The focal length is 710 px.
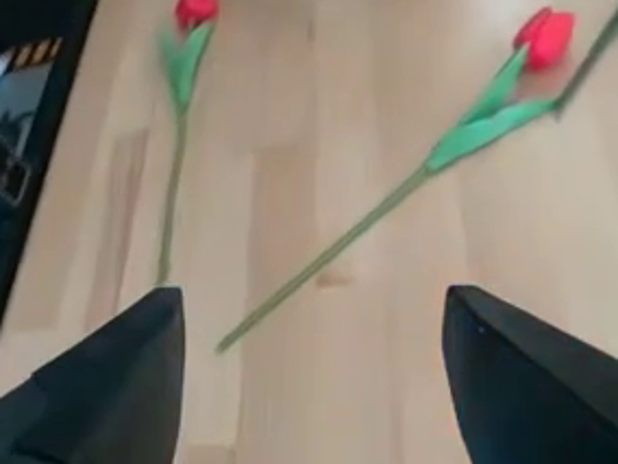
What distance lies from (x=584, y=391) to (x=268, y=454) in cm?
34.5

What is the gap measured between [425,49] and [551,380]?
50.6 centimetres

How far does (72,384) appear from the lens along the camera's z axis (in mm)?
71

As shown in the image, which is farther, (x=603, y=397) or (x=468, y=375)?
(x=468, y=375)

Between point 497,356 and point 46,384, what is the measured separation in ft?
0.190

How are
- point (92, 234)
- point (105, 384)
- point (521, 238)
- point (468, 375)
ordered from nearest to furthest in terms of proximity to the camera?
point (105, 384) < point (468, 375) < point (521, 238) < point (92, 234)

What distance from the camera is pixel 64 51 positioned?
694 mm

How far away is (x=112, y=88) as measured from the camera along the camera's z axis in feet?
2.091

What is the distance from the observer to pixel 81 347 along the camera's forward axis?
81mm

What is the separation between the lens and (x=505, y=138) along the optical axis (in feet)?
1.604

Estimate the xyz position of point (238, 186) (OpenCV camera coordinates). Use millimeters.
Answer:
(-53, -34, 525)

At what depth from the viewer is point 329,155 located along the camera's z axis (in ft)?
1.706

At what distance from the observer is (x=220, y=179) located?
0.534 metres

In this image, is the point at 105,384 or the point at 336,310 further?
the point at 336,310

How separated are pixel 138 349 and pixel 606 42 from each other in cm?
51.7

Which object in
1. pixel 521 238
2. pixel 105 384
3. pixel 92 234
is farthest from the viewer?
pixel 92 234

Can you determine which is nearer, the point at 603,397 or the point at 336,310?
the point at 603,397

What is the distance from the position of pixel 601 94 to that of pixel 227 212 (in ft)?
0.884

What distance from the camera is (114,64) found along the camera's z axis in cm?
65.7

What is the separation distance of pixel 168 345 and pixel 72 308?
1.446 feet

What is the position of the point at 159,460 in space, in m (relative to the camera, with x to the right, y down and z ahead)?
(-0.018, 0.028, 0.087)

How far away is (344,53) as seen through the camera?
581 millimetres

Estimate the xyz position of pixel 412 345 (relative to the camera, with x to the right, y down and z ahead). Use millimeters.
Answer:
(59, 65, 419)
